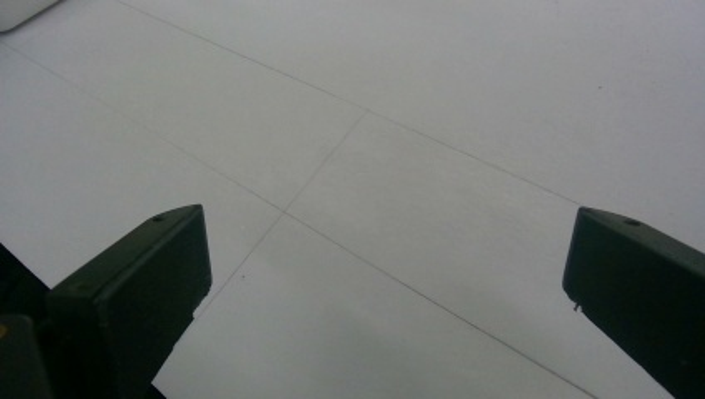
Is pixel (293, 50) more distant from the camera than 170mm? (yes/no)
yes
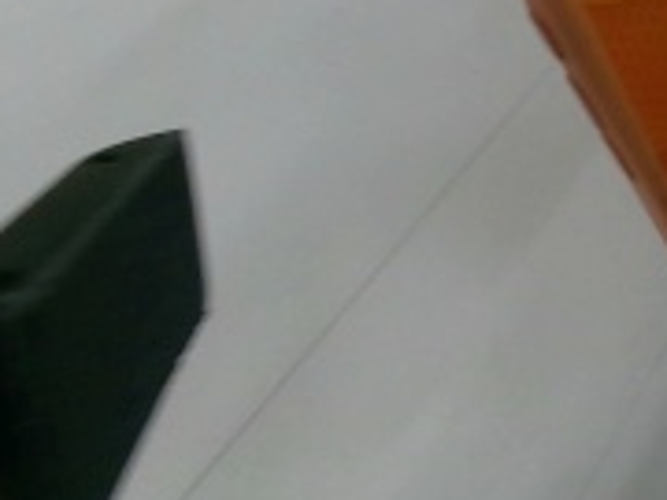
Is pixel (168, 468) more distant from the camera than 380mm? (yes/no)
no
